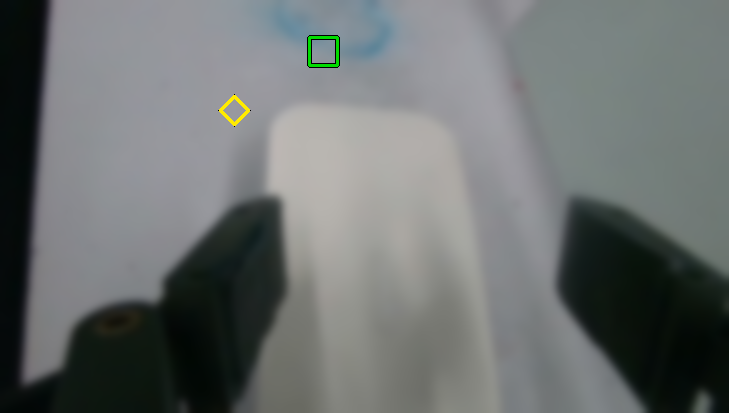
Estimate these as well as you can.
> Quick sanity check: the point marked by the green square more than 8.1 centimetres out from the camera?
Yes
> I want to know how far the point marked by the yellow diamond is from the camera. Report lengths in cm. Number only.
17.0
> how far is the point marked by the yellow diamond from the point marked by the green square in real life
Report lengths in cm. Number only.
4.6
